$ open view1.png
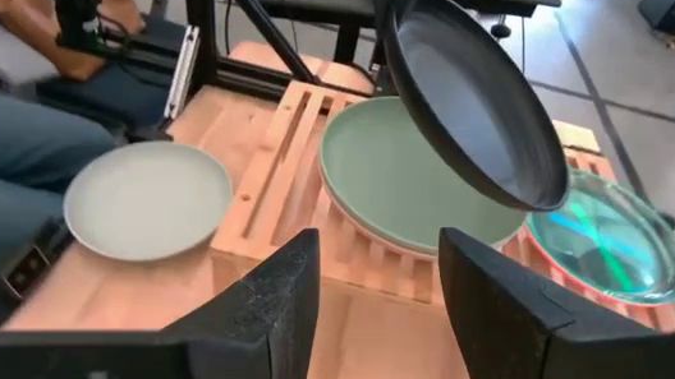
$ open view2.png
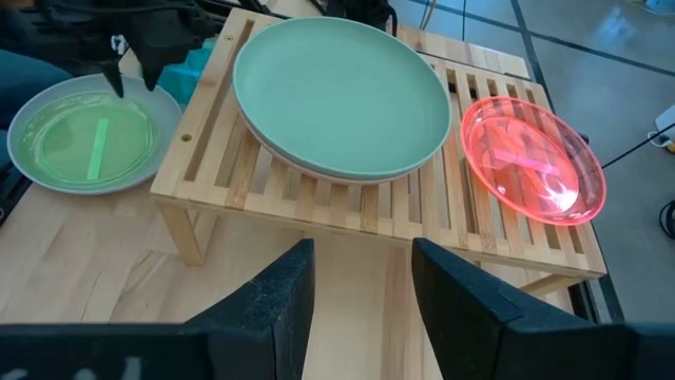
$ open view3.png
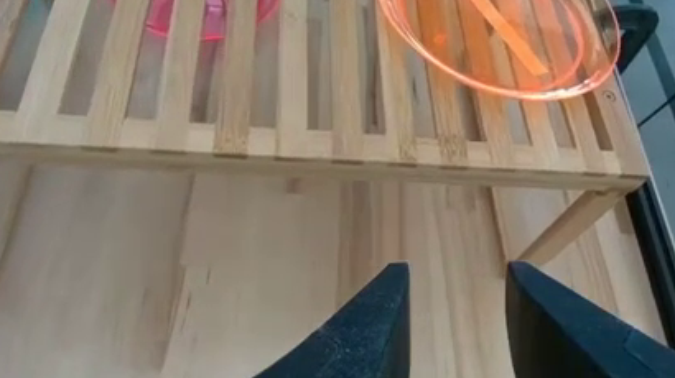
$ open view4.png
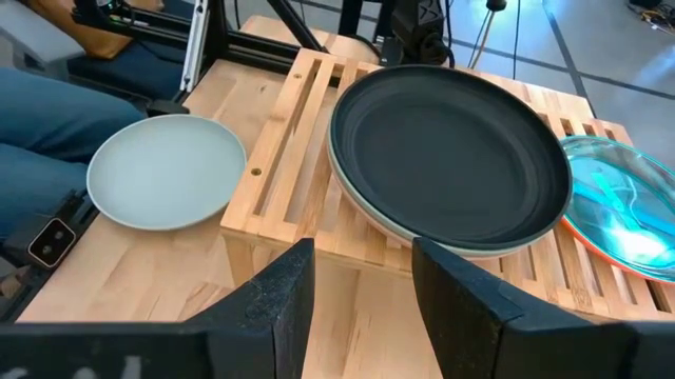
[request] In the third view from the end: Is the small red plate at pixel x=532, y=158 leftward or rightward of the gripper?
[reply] right
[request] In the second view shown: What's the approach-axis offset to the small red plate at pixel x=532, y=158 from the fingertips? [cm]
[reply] 23.6 cm
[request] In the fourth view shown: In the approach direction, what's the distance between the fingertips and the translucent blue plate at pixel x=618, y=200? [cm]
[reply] 20.0 cm
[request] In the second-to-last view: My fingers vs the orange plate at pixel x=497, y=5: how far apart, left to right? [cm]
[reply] right by 4.3 cm
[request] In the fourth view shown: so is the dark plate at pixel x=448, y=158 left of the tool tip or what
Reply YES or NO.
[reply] NO
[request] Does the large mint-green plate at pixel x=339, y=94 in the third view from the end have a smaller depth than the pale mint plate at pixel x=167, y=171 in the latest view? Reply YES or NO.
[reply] YES
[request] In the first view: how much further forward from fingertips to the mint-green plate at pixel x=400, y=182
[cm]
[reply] 25.4 cm
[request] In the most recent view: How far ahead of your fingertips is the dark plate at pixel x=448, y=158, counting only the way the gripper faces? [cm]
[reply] 18.7 cm
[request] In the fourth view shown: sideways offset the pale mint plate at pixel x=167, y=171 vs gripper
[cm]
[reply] left by 24.1 cm
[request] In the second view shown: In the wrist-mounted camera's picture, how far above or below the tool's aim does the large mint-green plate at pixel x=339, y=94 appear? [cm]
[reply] up by 3.1 cm
